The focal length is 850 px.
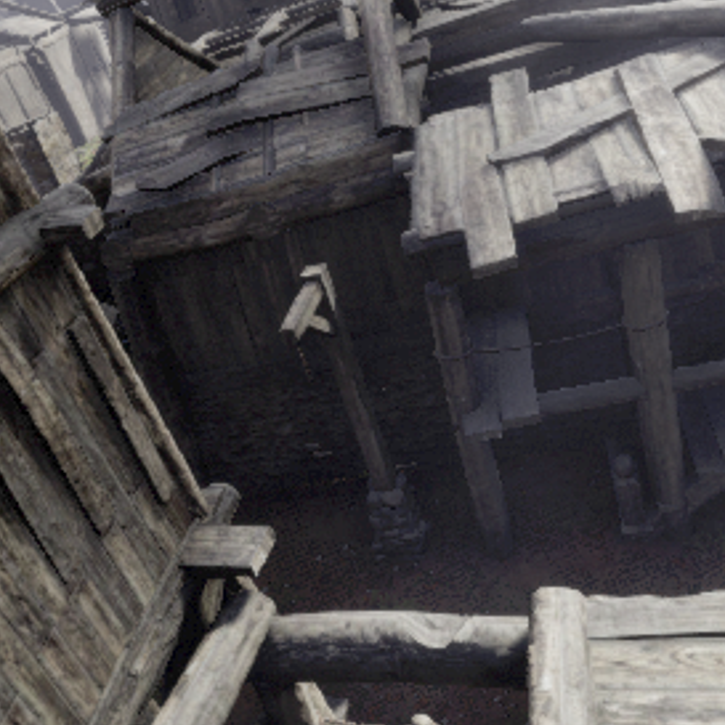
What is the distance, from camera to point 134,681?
5.53 meters

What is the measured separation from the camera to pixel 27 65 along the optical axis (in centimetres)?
4013

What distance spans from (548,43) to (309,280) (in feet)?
19.3

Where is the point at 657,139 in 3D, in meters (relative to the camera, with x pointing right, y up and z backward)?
(3.11, 2.42, -9.78)

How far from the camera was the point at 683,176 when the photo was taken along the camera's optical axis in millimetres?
9215

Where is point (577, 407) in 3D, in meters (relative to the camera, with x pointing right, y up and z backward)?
(2.64, -0.58, -11.23)

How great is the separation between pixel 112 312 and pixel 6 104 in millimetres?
22262

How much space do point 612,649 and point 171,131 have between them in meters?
10.8

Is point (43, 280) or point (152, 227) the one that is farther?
point (152, 227)

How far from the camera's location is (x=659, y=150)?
9635 millimetres

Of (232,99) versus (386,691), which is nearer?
(386,691)

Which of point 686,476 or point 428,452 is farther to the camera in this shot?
point 428,452

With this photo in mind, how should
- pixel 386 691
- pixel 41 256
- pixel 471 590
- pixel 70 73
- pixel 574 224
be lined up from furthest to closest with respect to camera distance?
pixel 70 73
pixel 471 590
pixel 386 691
pixel 574 224
pixel 41 256

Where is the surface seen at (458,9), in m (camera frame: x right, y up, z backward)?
(1.79, 7.12, -17.70)

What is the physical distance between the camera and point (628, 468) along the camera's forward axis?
38.2 ft

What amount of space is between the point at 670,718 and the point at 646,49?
36.6 ft

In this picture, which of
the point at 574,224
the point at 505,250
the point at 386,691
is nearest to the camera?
the point at 505,250

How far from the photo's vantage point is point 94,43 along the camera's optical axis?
48769 mm

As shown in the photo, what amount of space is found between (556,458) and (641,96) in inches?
231

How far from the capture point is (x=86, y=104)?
45688 mm

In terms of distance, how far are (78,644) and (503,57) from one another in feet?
37.8

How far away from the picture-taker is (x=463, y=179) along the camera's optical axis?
1058 cm

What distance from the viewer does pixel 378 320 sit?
13.4 m
